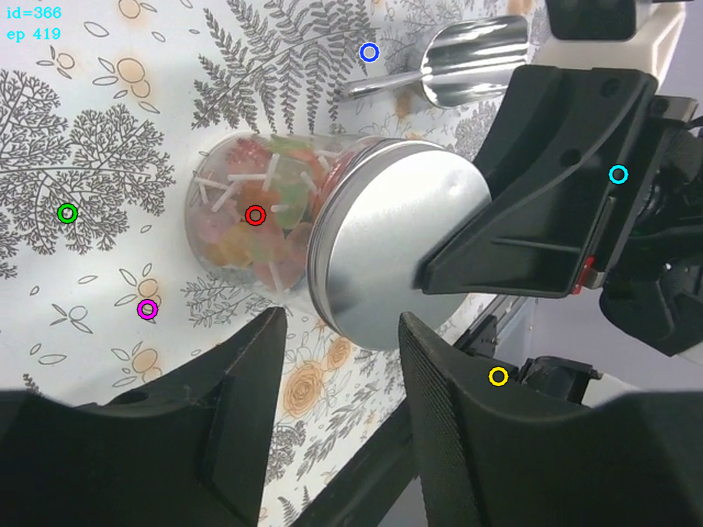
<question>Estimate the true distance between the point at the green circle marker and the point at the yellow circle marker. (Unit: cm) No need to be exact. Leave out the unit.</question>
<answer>17</answer>
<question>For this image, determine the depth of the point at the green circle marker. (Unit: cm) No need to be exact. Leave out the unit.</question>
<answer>17</answer>
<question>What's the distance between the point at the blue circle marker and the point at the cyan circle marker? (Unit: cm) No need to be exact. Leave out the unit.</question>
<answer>18</answer>
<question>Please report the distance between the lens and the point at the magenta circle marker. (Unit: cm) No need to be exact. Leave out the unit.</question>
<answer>21</answer>
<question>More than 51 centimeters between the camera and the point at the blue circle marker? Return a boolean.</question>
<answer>False</answer>
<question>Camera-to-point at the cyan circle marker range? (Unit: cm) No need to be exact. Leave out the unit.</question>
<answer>19</answer>
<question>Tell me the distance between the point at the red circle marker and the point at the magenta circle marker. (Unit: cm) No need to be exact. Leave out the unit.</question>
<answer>7</answer>
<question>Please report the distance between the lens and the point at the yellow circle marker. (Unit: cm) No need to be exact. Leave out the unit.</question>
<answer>9</answer>
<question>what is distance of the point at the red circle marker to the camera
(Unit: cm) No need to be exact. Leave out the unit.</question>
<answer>19</answer>
